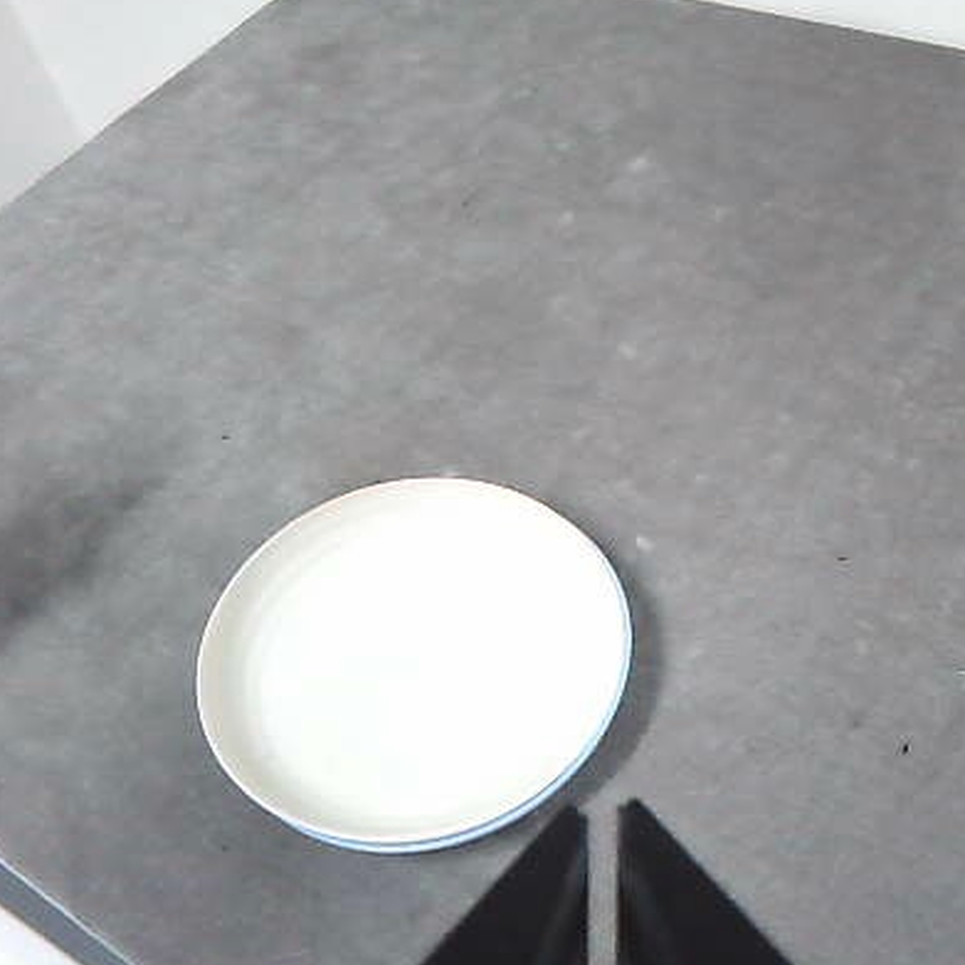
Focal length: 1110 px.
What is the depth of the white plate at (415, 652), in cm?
52.3
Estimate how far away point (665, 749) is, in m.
0.509
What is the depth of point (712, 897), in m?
0.099
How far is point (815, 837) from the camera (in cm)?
47.5
